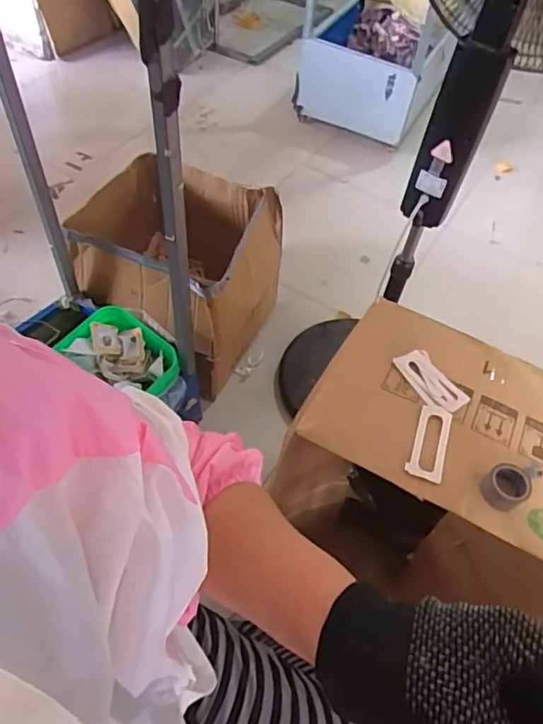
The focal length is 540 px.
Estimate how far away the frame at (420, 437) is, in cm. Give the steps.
Opposite edges: (441, 408), (421, 479)
Real size ≈ 9.3 cm
Size in the image = √((441 − 421)² + (479 − 408)²) = 74 px
Distance from the camera = focal length × real size / size in the image = 540 × 9.3 / 74 = 67.9 cm
